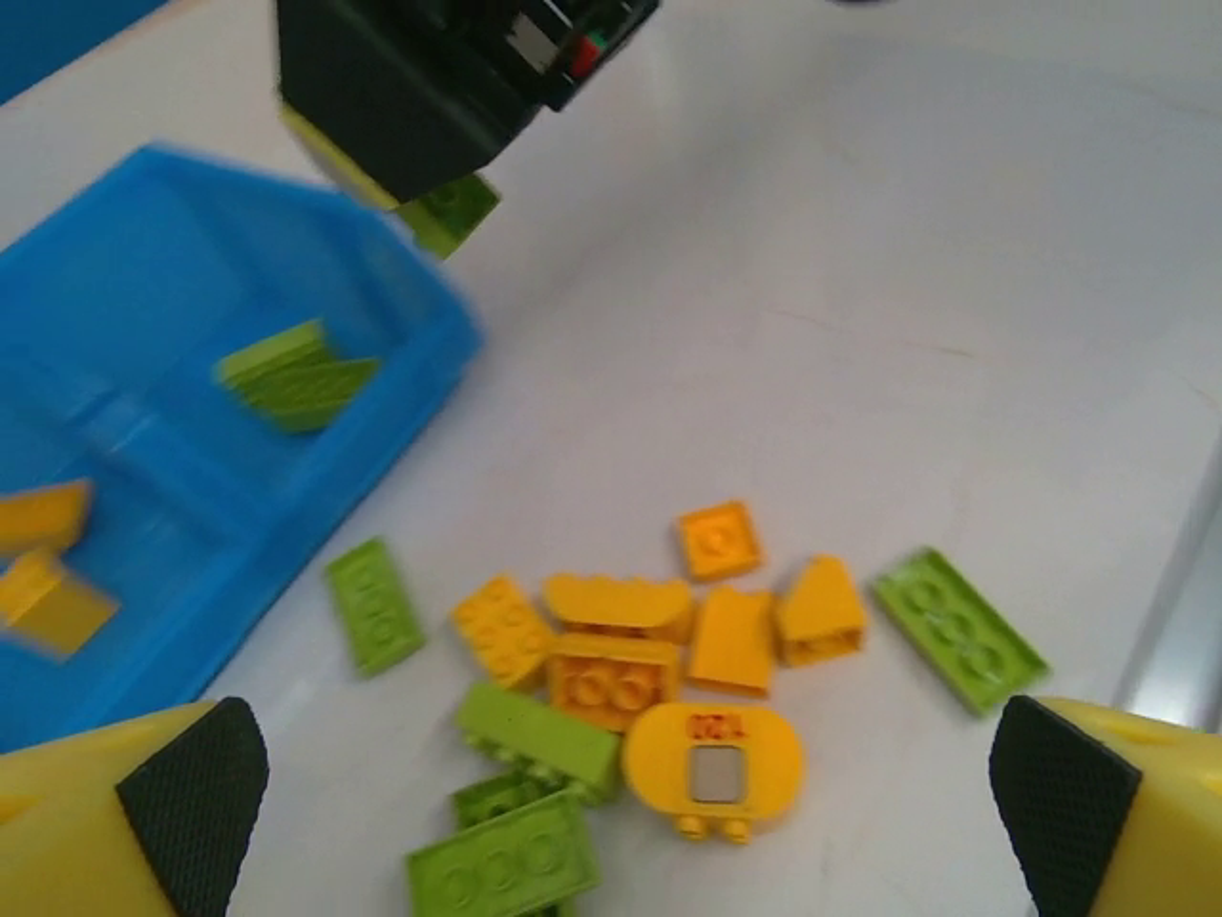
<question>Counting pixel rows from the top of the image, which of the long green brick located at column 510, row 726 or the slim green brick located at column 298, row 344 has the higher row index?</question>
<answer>The long green brick.</answer>
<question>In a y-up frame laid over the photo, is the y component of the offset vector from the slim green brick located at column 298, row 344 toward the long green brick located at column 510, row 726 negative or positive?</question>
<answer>Negative.</answer>
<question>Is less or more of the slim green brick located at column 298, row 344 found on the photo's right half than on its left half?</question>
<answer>Less.</answer>
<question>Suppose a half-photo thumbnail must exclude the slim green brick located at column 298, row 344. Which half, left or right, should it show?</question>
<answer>Right.</answer>
